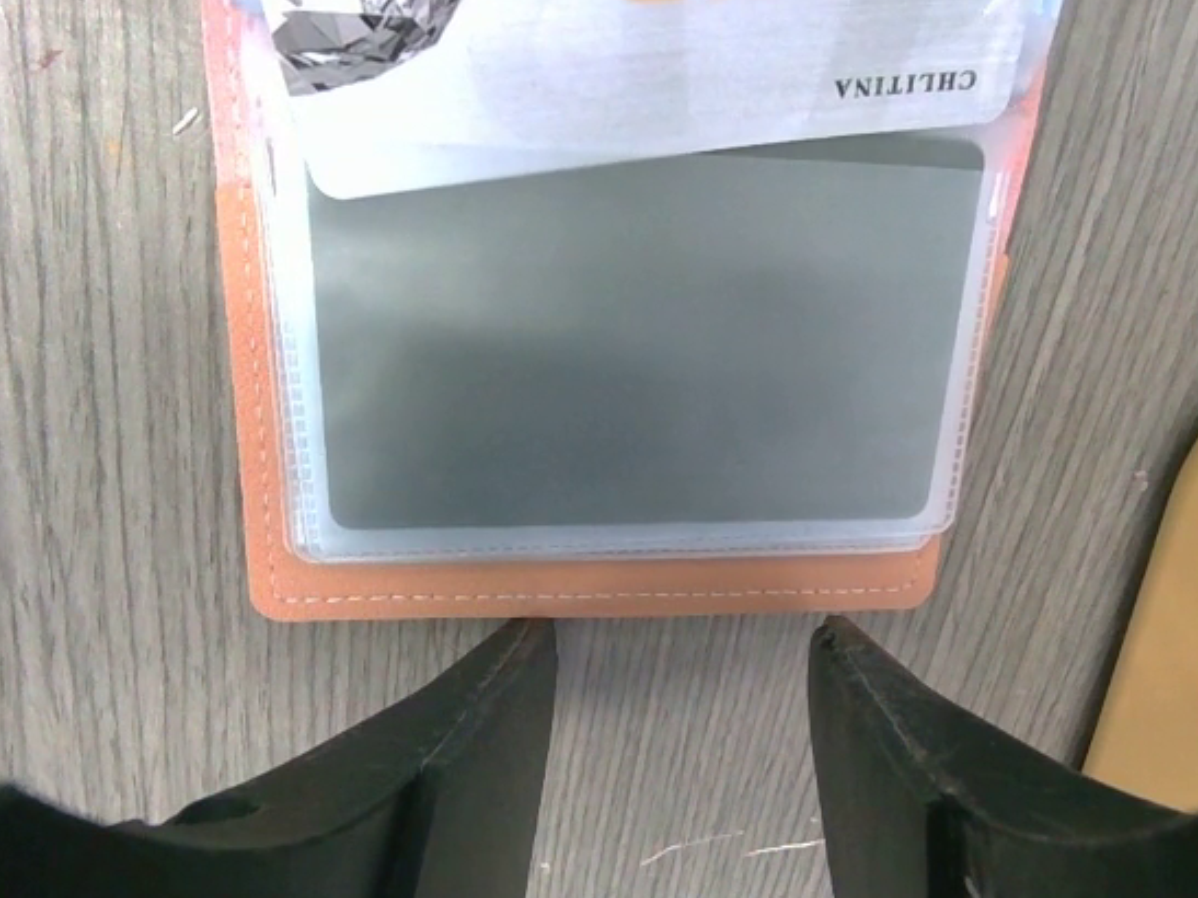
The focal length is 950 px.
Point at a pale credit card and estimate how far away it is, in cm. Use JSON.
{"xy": [456, 79], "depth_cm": 10.4}
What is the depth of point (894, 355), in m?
0.14
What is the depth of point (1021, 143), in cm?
12.9
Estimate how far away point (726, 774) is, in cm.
17.6
